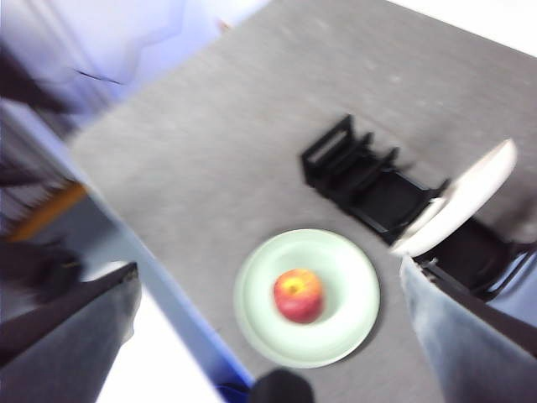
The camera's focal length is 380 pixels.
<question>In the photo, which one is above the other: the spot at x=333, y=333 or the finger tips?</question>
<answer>The finger tips appear above the spot at x=333, y=333 in the photo.</answer>
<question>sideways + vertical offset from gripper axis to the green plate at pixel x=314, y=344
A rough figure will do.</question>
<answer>The move is 2 inches to the right and 12 inches down.</answer>
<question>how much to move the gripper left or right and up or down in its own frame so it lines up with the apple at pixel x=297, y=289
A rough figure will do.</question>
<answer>To line the gripper up with the apple at pixel x=297, y=289 in its own frame, it should move 1 inch to the right and 9 inches down.</answer>
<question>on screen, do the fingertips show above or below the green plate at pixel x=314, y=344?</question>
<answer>In the image, the fingertips are above the green plate at pixel x=314, y=344.</answer>
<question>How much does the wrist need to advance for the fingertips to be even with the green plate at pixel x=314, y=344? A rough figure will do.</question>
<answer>Still 12 inches.</answer>
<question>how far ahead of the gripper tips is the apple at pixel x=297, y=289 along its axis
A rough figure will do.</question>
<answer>12 inches ahead.</answer>
